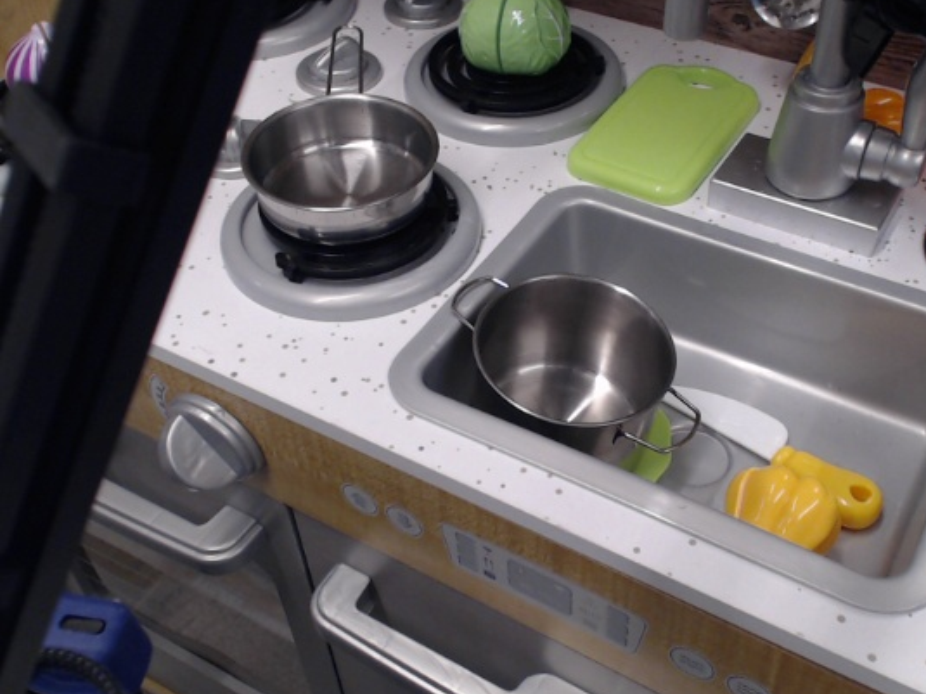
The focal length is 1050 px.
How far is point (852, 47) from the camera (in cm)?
48.4
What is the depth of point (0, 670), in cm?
18.2
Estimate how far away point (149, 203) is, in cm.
15.5
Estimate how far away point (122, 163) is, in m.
0.148
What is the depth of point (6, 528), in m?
0.167
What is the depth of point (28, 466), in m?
0.164
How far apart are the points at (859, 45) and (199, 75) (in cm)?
39.4
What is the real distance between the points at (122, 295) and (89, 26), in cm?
3.9
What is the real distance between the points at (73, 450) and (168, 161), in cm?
5.0
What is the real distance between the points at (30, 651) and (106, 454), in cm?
4.1
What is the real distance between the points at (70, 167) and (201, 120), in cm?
1.9
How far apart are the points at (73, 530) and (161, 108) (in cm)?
7.5
